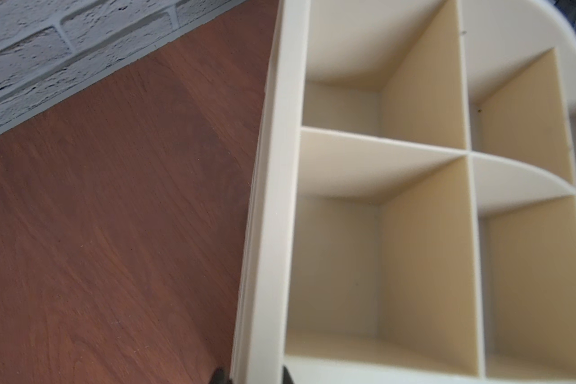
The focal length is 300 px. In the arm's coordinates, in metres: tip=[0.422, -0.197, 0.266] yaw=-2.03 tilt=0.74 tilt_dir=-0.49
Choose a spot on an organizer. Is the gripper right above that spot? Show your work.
Organizer: at (467, 251)
Spot straight below the gripper: (252, 376)
Offset right in the picture ~ 0.064 m
Offset up in the picture ~ 0.034 m
Picture right, in the arm's axes = (cos(yaw), sin(yaw)) = (cos(-2.03), sin(-2.03)) = (-0.443, -0.896)
Picture up, in the arm's axes = (-sin(yaw), cos(yaw)) = (0.896, -0.443)
Move = offset right * picture right + offset up * picture up = 0.064 * (-0.443, -0.896) + 0.034 * (0.896, -0.443) = (0.002, -0.072) m
Target = tip + move = (0.422, -0.197) + (0.002, -0.072) = (0.424, -0.269) m
Distance to move = sqrt(0.002**2 + (-0.072)**2) = 0.072 m
Lined up (within 0.02 m)? 0.072 >= 0.02, so no
